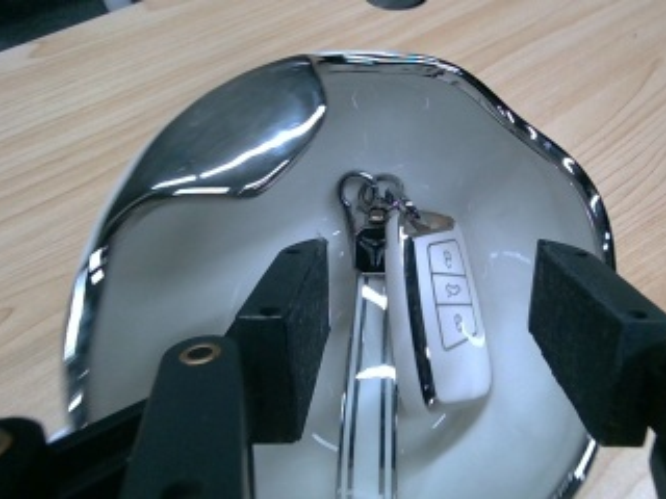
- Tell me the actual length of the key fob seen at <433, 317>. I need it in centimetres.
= 6.2
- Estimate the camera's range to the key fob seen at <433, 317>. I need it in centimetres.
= 13.7
